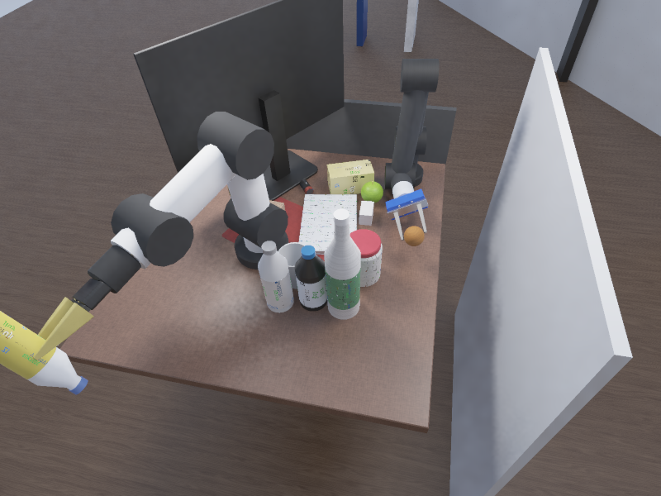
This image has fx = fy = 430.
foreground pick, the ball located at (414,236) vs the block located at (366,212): the ball
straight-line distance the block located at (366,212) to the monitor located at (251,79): 0.459 meters
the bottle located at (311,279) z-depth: 0.932 meters
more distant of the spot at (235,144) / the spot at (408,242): the spot at (408,242)
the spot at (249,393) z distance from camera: 0.895 meters
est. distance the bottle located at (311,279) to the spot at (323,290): 0.064 meters
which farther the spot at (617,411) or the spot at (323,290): the spot at (617,411)
